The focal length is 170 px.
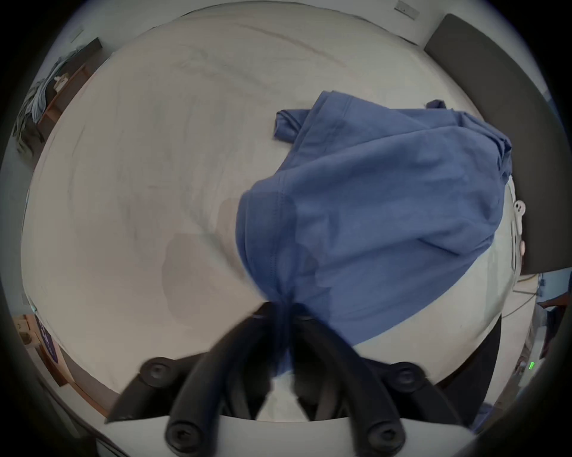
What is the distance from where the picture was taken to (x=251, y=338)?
0.068 meters

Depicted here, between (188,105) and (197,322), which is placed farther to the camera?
(188,105)

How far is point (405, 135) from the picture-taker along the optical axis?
0.107 m

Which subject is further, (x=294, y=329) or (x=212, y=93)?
(x=212, y=93)

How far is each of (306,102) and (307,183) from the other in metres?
0.103

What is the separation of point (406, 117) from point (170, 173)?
0.219 meters

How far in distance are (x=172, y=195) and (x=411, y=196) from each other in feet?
0.617

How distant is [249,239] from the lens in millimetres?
101

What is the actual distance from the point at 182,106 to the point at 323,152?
154mm

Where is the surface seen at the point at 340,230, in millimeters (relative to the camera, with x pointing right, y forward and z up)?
(35, 107, -1)

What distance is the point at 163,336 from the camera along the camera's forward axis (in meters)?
0.089

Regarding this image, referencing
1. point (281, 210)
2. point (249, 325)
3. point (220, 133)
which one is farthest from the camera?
point (220, 133)

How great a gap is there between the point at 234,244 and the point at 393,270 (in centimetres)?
12.0

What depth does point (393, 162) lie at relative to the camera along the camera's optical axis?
0.108m

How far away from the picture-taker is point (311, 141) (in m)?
0.113

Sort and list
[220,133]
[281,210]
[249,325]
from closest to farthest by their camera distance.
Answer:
1. [249,325]
2. [281,210]
3. [220,133]

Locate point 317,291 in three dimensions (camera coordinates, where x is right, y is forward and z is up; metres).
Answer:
(0.021, 0.109, -0.042)

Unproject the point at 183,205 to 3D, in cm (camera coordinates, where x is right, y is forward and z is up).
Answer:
(-7.4, 10.8, 1.7)

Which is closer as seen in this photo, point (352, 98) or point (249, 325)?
point (249, 325)

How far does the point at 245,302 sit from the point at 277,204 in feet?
0.213

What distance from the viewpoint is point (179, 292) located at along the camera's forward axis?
0.316ft

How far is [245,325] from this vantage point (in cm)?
7.9

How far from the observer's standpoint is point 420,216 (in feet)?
0.359
